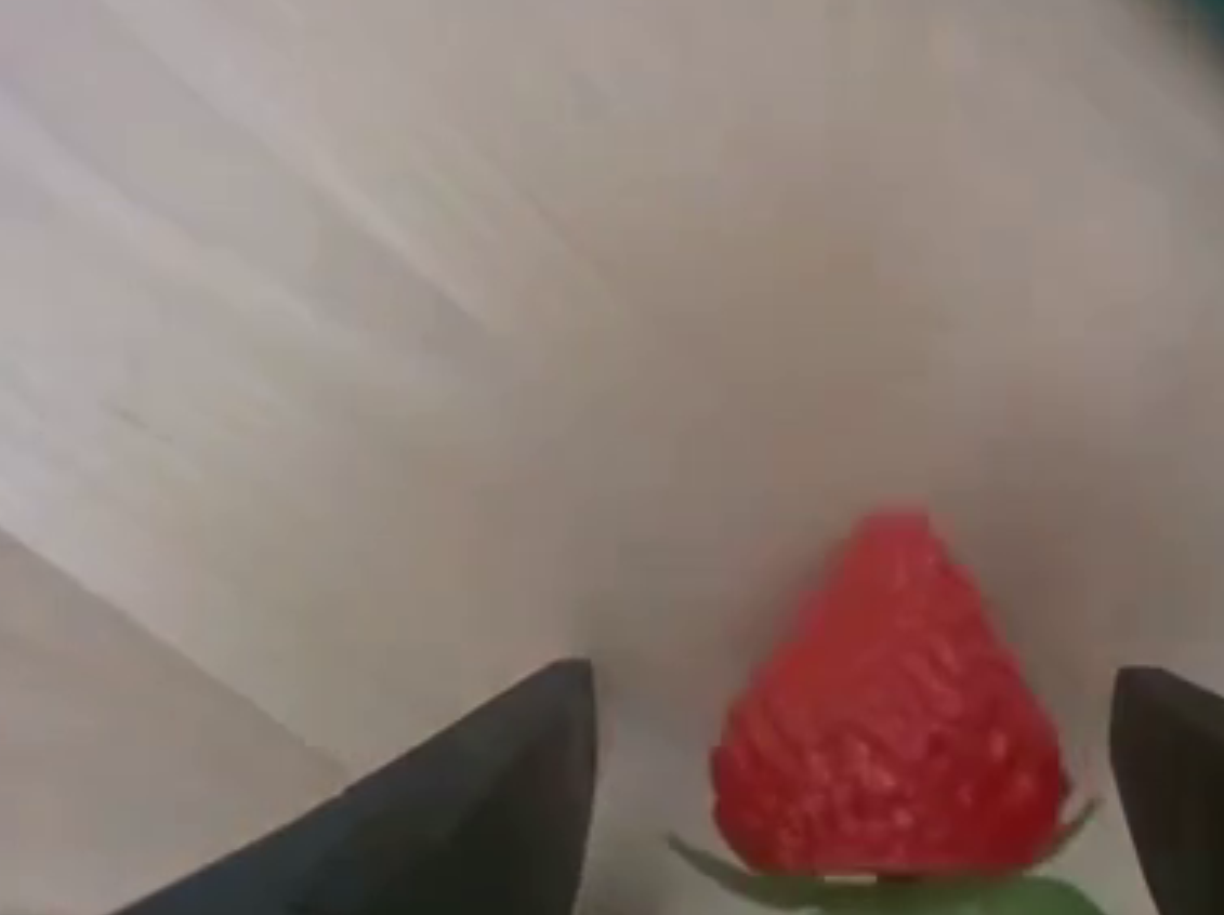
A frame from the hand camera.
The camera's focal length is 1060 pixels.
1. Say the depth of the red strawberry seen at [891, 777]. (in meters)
It's about 0.093 m away.
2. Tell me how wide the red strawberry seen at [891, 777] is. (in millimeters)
Roughly 26 mm.
